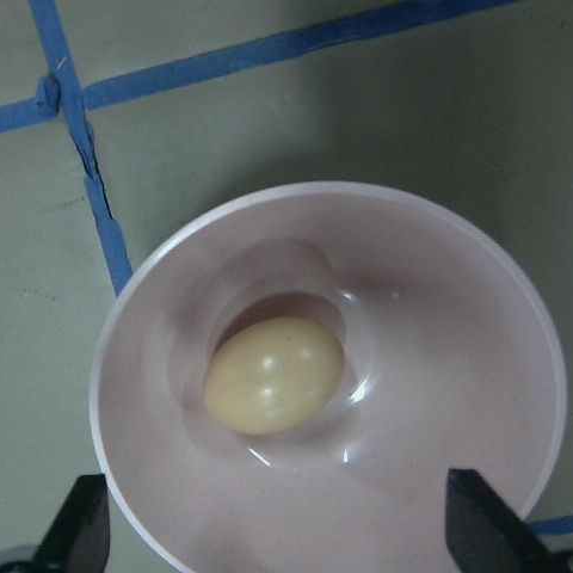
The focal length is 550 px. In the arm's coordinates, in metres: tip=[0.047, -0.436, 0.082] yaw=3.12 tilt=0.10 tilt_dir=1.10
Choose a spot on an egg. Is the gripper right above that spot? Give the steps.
Egg: pixel (276, 373)
Where the gripper would land: (269, 415)
Gap right in the picture ≈ 0.003 m
Gap up in the picture ≈ 0.016 m
Picture right, in the arm's axes = (cos(yaw), sin(yaw)) = (cos(3.12), sin(3.12)) = (-1.000, 0.022)
Picture up, in the arm's axes = (-sin(yaw), cos(yaw)) = (-0.022, -1.000)
Move = gap right * picture right + gap up * picture up = 0.003 * (-1.000, 0.022) + 0.016 * (-0.022, -1.000) = (-0.003, -0.016) m
New position = tip + move = (0.047, -0.436) + (-0.003, -0.016) = (0.044, -0.452) m
Length of the move = sqrt((-0.003)^2 + (-0.016)^2) = 0.016 m
Lined up (within 0.02 m)? 0.016 < 0.02, so yes
